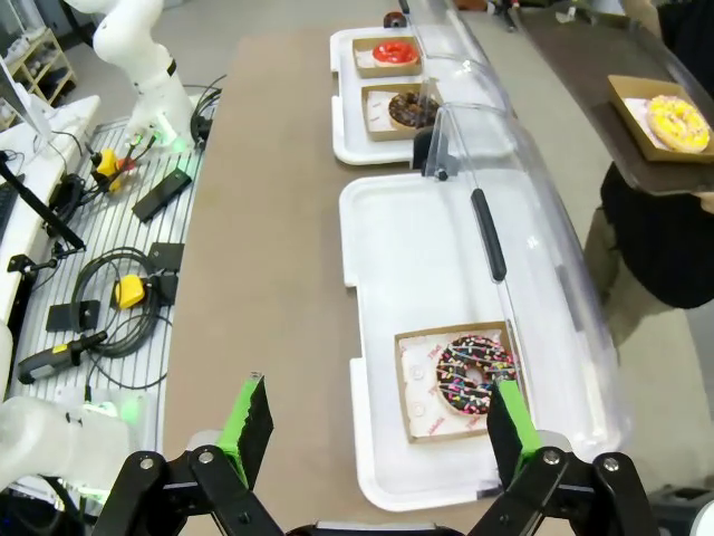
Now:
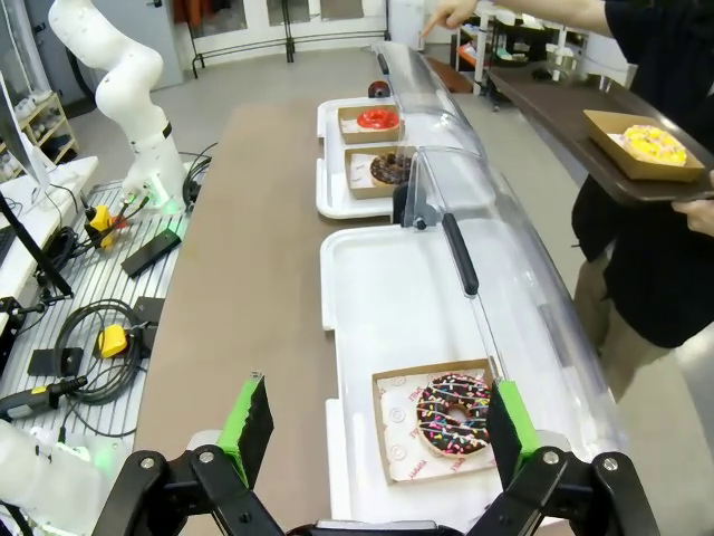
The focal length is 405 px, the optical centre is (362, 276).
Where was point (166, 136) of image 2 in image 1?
[171, 74]
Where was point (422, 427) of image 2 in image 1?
[441, 387]
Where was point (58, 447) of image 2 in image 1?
[86, 408]
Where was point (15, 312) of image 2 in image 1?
[27, 269]
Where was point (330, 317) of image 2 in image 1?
[352, 274]
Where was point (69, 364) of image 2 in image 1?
[87, 318]
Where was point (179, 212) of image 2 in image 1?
[187, 150]
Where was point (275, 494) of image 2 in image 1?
[302, 450]
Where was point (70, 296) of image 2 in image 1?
[83, 249]
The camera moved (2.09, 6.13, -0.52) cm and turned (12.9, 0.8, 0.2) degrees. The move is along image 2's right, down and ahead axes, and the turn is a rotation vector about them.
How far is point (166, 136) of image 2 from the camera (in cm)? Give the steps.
In image 1: (171, 74)
Lens distortion: too large to triangulate
Estimated depth ≈ 88.5 cm
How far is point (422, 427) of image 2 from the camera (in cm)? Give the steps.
In image 1: (441, 387)
Lens distortion: too large to triangulate
Estimated depth ≈ 40.6 cm
